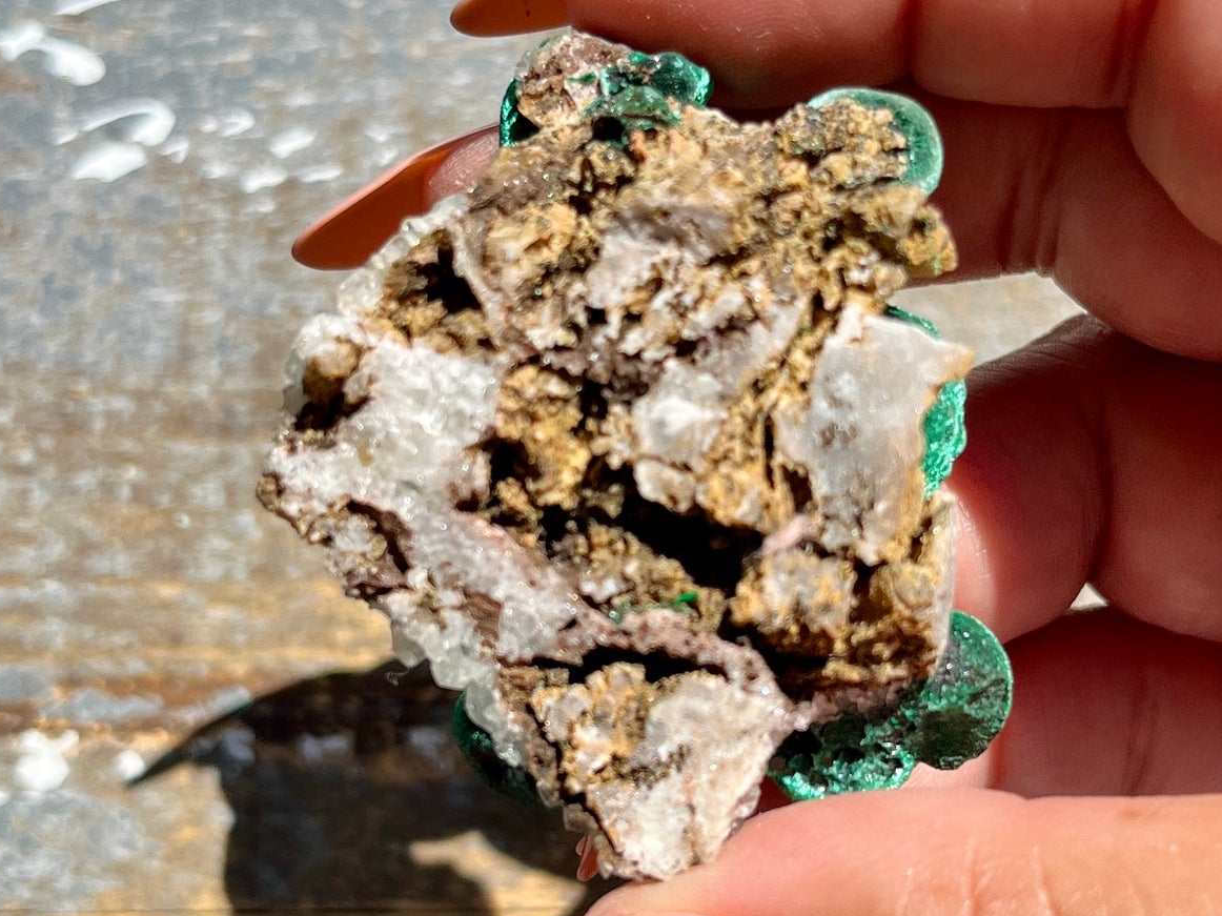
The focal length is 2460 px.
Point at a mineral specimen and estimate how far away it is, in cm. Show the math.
Location: (657, 453)
Edge pixels: (584, 38), (725, 838)
Size in pixels = sqrt((725 - 584)**2 + (838 - 38)**2) = 812 px
Physical size ~ 4.5 cm
Distance = focal length * physical size / size in pixels = 2460 * 4.5 / 812 = 13.6 cm
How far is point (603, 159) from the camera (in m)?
0.137
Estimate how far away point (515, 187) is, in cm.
13.8
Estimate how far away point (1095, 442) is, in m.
0.182
